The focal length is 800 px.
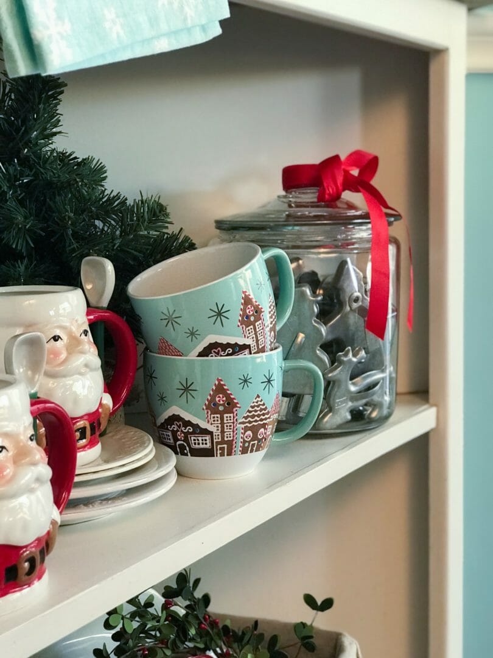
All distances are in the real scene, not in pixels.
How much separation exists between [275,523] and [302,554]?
0.06 meters

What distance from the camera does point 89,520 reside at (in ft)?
1.73

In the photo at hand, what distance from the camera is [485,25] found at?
3.10 feet

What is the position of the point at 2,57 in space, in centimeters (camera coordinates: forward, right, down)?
(65, -20, -22)

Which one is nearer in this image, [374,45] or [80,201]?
[80,201]

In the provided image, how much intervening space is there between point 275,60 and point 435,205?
25 cm

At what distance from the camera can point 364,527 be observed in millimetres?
1027

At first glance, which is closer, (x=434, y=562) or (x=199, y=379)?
(x=199, y=379)

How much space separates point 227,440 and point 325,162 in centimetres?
31

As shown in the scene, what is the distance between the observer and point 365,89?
37.9 inches

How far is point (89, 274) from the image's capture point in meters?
0.58

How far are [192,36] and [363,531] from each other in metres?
0.70

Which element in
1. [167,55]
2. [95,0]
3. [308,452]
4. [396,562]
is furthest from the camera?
[396,562]

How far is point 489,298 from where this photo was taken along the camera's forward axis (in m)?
1.01

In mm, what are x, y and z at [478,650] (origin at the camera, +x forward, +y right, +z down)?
(1057, 305, 422)

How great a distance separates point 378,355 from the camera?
77 centimetres

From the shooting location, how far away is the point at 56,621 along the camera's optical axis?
409 millimetres

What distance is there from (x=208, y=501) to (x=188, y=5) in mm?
331

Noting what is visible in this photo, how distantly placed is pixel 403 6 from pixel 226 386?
16.5 inches

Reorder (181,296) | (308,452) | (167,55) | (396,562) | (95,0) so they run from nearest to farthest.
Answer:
(95,0) → (181,296) → (308,452) → (167,55) → (396,562)

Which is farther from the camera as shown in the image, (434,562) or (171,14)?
(434,562)

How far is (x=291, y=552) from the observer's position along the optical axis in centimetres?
101

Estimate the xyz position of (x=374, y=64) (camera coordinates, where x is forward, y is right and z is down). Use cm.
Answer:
(96, 15, -31)
